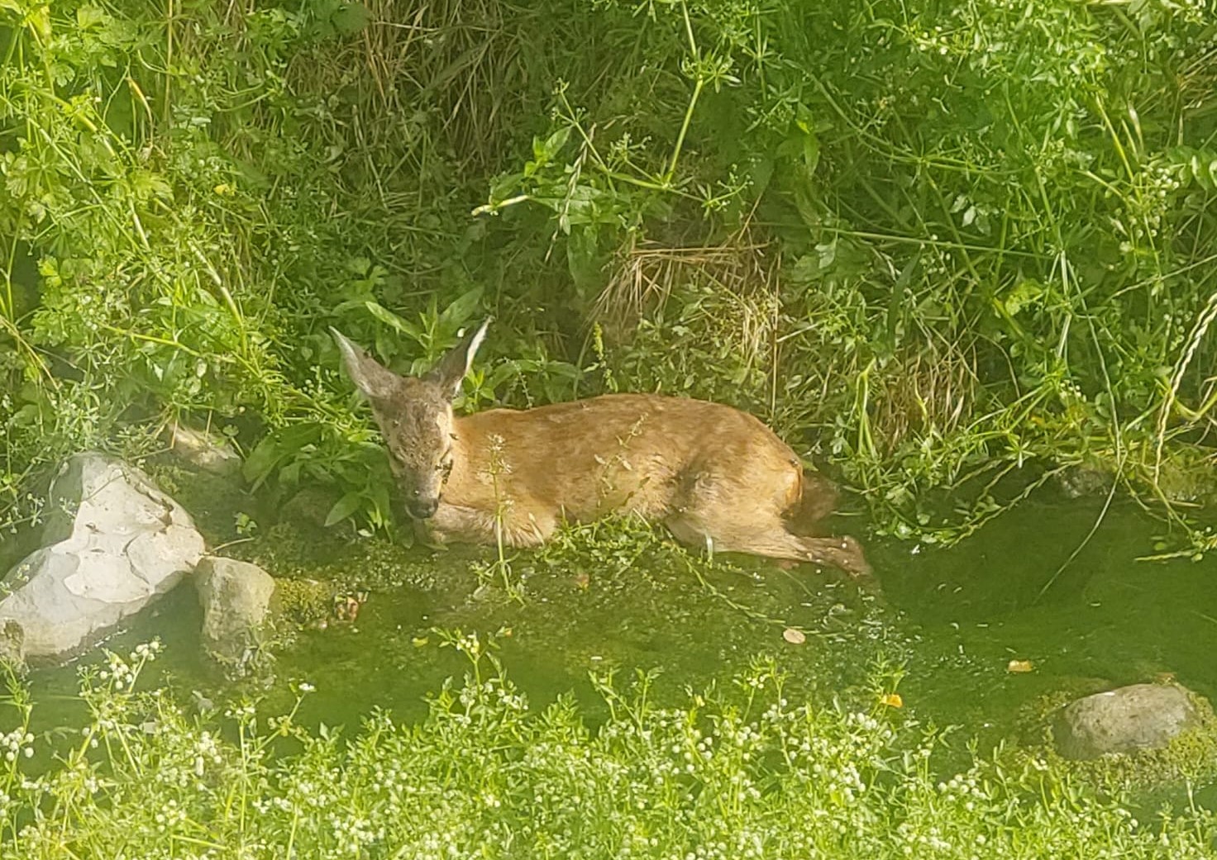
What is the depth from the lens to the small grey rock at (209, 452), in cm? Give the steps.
Edges: (168, 431), (240, 464)
True span across the view ≈ 29.0 cm
Apparent span = sqrt((240 - 168)^2 + (464 - 431)^2) = 79 px
Focal length ≈ 1480 px
Depth = focal length * true span / apparent span = 1480 * 29.0 / 79 = 543.3 cm
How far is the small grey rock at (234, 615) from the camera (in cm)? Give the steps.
Edges: (234, 559), (234, 663)
True span across the view ≈ 33.0 cm
Apparent span = 663 - 559 = 104 px
Depth = focal length * true span / apparent span = 1480 * 33.0 / 104 = 469.6 cm
